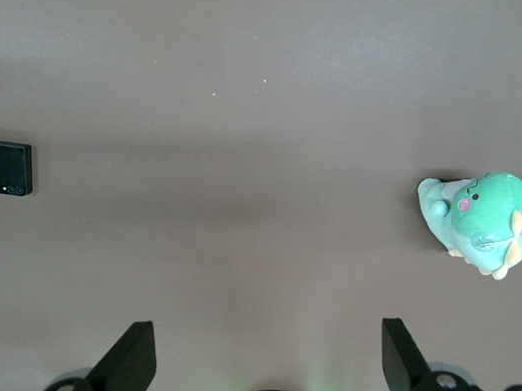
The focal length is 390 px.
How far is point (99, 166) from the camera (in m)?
0.617
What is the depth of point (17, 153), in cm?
59.6
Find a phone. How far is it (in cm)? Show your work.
Location: (5, 168)
Endpoints: (5, 141), (5, 194)
Size in pixels = 194 - 141 = 53 px
True size: about 8.6 cm
Depth = focal length * true size / size in pixels = 390 * 8.6 / 53 = 63.3 cm
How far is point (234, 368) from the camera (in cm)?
70.7
